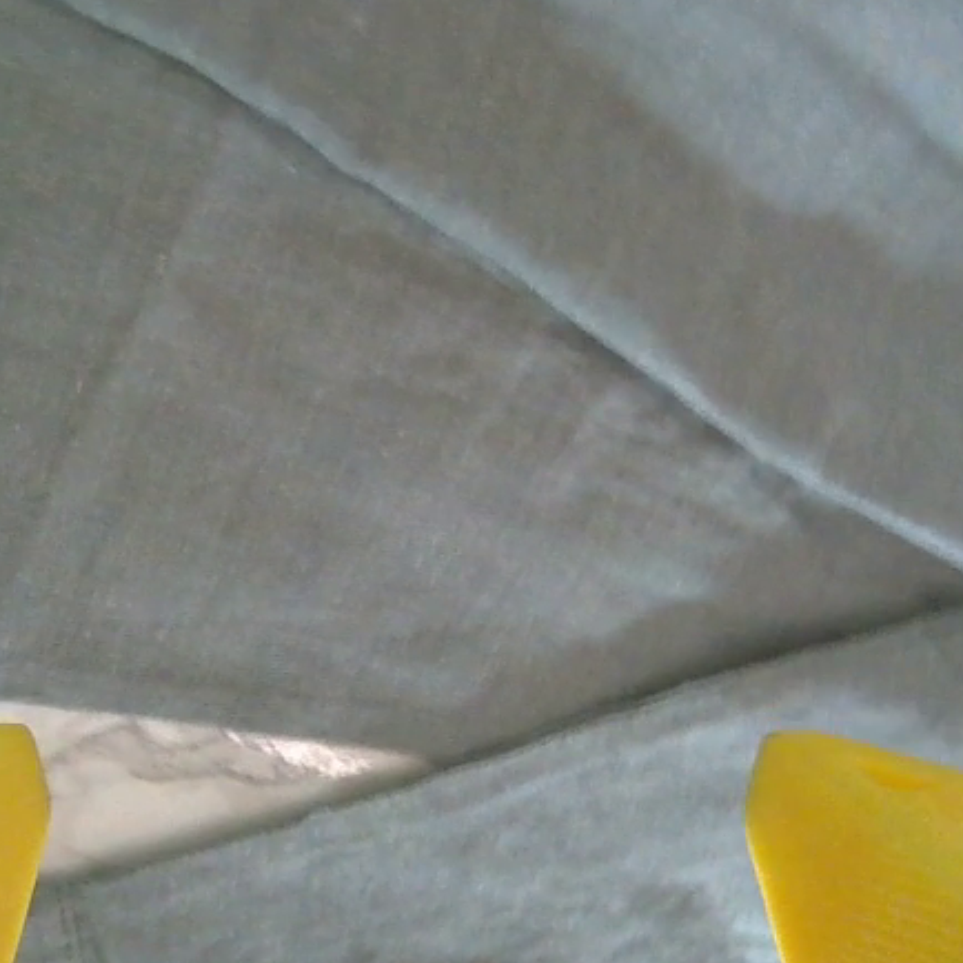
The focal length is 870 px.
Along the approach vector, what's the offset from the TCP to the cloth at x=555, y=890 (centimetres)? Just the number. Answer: 8.0
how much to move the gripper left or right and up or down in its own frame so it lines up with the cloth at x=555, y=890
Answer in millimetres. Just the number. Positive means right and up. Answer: +42, -128
